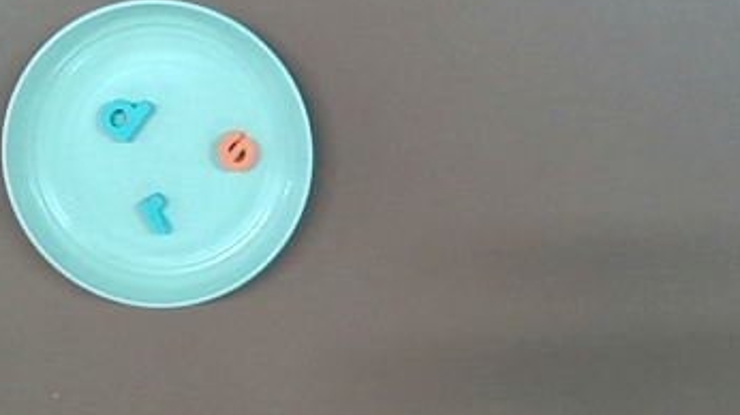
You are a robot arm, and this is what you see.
> Hey, how wide's the blue plate, in inches? Answer in JSON.
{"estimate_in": 7.8}
> What's the camera's distance to the blue plate, in inches? Answer in JSON.
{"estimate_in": 21.8}
